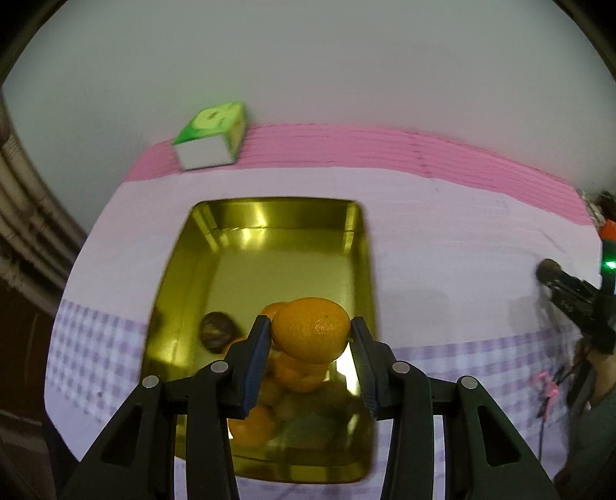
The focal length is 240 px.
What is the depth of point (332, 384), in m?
0.176
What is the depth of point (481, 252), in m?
0.242
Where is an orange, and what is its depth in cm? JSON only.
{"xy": [311, 329], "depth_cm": 9.7}
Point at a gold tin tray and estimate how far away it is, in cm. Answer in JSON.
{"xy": [242, 255], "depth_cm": 24.3}
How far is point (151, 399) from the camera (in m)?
0.053
